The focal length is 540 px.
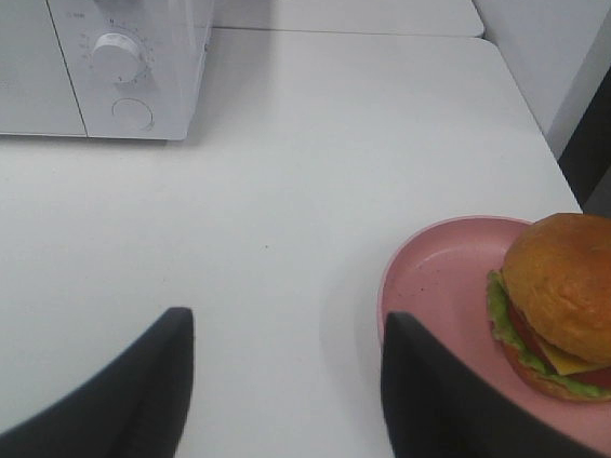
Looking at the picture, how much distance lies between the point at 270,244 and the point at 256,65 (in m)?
0.272

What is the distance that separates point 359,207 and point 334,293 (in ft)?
0.312

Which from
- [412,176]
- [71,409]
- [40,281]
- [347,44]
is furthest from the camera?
[347,44]

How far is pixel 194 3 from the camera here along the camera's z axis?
1.730 ft

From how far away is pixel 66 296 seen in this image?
42.1 cm

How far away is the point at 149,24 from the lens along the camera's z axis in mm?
420

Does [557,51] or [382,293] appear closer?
[382,293]

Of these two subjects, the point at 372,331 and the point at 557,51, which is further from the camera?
the point at 557,51

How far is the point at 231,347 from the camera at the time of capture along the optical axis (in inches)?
15.61

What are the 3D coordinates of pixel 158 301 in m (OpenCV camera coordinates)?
(-0.114, 0.056, 0.420)

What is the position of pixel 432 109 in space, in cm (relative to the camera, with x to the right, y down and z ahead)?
(13.6, -12.9, 58.2)

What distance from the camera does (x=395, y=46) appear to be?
662 mm

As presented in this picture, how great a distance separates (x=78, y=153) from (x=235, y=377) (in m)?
0.289

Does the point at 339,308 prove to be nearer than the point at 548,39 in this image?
Yes

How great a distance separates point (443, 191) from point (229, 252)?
0.205 metres

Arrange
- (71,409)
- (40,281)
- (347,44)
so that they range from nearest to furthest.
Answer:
(71,409), (40,281), (347,44)

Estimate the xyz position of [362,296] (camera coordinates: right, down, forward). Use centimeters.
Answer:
(4.5, 5.3, 42.7)

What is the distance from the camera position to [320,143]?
544 mm

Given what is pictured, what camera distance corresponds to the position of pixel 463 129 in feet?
1.842

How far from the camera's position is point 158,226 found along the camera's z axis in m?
0.470

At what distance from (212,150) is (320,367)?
252mm

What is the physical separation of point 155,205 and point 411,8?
18.10 inches

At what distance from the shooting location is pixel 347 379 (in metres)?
0.382
